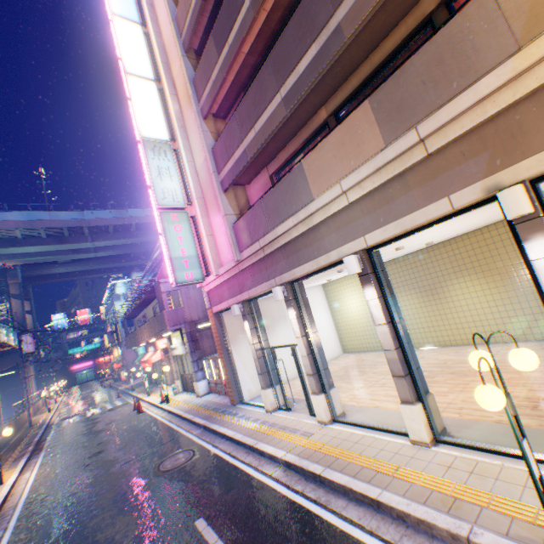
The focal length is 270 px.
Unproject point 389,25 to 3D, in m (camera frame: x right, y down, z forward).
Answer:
(2.55, -5.34, 5.90)

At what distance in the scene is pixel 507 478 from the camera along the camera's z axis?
419 centimetres

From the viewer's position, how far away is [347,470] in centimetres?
550

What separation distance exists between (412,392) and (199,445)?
7467mm

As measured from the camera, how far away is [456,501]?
160 inches

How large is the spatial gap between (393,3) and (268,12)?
4.20 m

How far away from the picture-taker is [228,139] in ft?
30.9

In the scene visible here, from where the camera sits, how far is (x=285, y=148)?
9211mm

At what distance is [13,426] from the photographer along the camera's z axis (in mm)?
21672

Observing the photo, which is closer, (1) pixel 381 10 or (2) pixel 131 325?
(1) pixel 381 10

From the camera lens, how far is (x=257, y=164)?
974cm

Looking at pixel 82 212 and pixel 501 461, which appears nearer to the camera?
pixel 501 461

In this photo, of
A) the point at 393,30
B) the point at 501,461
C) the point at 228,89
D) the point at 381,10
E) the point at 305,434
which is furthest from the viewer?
the point at 228,89

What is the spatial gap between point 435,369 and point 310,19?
428 inches

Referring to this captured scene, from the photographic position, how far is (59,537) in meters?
6.44

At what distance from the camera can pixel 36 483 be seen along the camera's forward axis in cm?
1036

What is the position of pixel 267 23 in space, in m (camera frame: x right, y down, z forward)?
(-0.14, -7.61, 8.33)

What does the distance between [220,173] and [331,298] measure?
10136 millimetres

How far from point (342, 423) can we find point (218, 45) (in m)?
12.5

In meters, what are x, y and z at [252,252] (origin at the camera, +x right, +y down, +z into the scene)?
(-0.64, -0.67, 9.16)

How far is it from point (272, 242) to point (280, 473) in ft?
19.6

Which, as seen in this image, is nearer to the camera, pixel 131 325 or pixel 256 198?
pixel 256 198

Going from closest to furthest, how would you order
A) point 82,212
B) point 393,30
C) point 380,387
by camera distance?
point 393,30
point 380,387
point 82,212
